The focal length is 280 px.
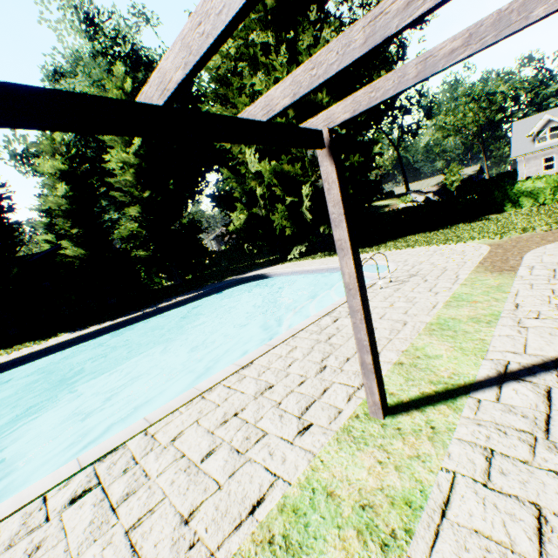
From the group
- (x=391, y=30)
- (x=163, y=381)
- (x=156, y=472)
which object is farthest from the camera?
(x=163, y=381)

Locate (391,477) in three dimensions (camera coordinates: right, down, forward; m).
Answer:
(0.96, 1.69, 2.37)

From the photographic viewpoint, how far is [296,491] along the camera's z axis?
2453 millimetres

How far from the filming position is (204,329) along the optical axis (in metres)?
15.6

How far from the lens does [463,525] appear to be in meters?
1.91

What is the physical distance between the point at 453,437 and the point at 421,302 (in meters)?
4.06

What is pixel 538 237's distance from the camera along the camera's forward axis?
973 centimetres

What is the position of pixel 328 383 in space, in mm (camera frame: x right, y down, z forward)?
(700, 1481, 3965)

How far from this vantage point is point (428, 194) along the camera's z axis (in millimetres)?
42219

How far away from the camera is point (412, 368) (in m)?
3.85

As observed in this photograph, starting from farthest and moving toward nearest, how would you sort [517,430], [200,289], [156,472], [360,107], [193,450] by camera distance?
[200,289] > [193,450] > [156,472] > [517,430] > [360,107]

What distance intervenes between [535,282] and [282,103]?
6.68m

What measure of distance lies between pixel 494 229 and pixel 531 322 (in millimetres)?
11090

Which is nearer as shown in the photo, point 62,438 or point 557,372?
point 557,372

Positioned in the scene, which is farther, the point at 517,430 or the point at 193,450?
the point at 193,450

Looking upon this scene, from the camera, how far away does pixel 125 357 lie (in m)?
12.8

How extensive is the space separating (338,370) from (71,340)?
1188cm

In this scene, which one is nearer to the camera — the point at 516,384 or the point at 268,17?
the point at 516,384

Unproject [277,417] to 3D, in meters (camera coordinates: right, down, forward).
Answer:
(-0.02, 1.73, 3.49)

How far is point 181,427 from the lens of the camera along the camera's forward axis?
12.3ft

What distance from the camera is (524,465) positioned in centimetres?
221

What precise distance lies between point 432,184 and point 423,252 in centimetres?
6602

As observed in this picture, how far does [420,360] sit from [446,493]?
6.73 feet
